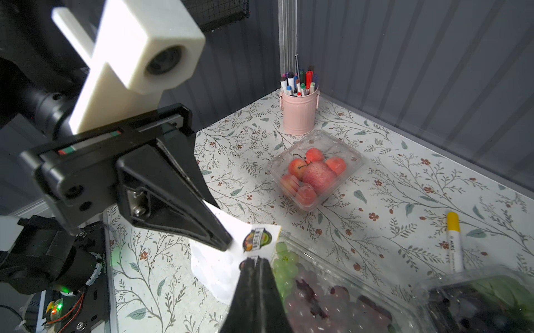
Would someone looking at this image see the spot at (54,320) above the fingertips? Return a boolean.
False.
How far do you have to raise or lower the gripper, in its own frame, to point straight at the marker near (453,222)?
Go 5.7 inches down.
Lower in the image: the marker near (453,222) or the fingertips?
The fingertips are lower in the image.
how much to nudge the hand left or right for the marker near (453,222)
Close to 13.4 inches to the right.
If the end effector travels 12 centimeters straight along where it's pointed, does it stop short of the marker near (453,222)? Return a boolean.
True
